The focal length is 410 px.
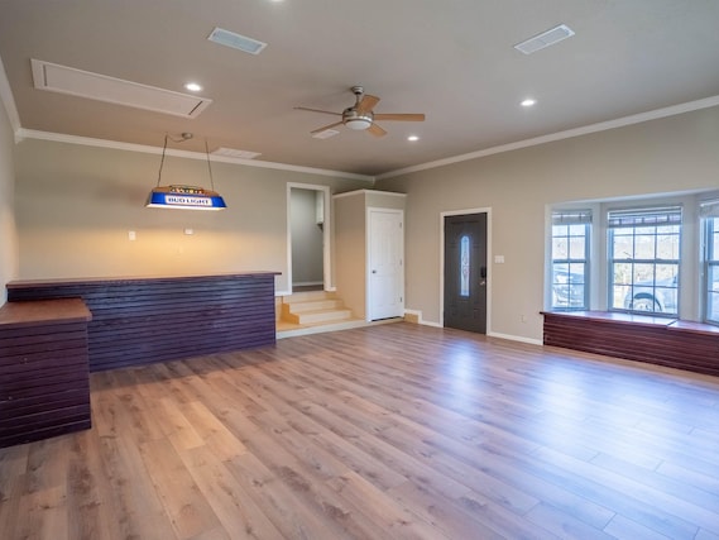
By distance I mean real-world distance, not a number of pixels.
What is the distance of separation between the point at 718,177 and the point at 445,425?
401cm

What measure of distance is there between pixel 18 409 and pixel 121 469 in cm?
108

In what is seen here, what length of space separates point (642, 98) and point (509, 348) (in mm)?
3365

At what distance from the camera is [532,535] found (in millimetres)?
1960

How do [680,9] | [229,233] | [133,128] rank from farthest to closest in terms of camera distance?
[229,233] → [133,128] → [680,9]

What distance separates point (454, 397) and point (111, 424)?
2.93 meters

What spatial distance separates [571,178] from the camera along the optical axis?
551 cm

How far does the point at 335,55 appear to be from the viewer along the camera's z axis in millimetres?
3287

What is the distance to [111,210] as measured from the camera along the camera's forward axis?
5.93 meters

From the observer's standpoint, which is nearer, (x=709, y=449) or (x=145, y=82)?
(x=709, y=449)

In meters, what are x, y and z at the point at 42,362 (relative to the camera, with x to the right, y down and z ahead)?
(-2.38, 0.69, 3.09)

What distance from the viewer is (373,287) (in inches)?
299

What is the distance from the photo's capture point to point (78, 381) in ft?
10.6

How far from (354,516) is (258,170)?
613 cm

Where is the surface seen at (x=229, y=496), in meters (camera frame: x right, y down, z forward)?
(-0.74, 1.28, 2.33)

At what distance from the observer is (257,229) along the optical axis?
23.6ft

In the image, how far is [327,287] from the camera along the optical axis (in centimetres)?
814

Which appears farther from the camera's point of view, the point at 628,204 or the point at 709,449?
the point at 628,204

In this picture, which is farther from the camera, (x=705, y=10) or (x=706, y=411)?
(x=706, y=411)

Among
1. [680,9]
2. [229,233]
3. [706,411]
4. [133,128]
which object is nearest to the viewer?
[680,9]

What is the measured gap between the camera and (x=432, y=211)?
7447 millimetres

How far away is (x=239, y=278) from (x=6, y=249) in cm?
248

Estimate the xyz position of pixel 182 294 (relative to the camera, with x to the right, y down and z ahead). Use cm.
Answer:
(-228, 31, 529)
